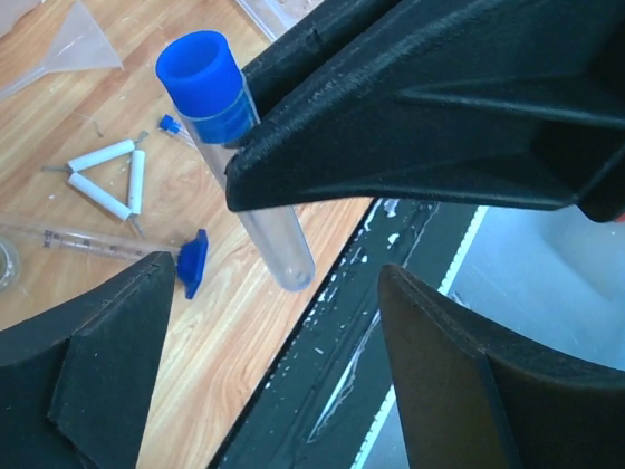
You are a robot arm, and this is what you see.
Question: A horizontal scan of the image sees the funnel before the blue cap at pixel [192, 256]. At which edge, left or right, does the scan finish?
Answer: right

Question: To pan the camera from the blue cap at pixel [192, 256] toward the funnel, which way should it not turn, left or right?
Answer: right

